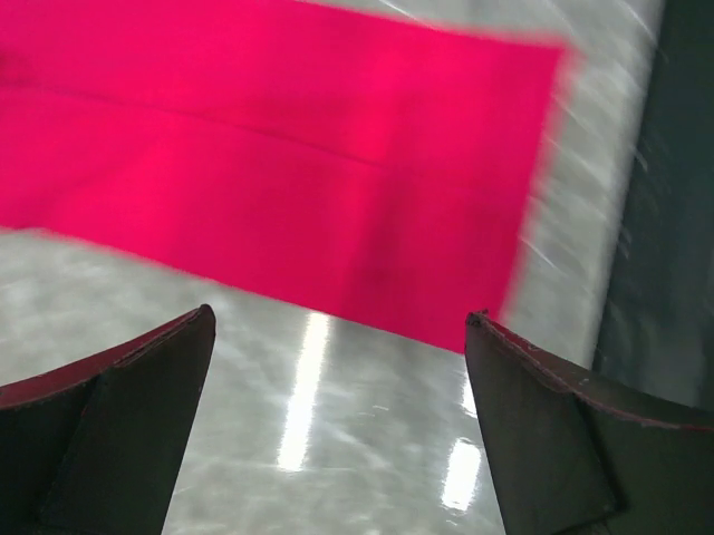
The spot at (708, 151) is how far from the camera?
Around 11.3 in.
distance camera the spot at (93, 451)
Around 3.2 in.
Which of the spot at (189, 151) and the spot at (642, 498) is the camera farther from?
The spot at (189, 151).
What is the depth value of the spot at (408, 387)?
Around 11.8 in.
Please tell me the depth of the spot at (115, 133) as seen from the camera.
Around 12.4 in.
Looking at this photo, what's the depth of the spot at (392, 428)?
Around 11.8 in.
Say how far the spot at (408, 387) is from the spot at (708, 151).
Around 10.1 in.
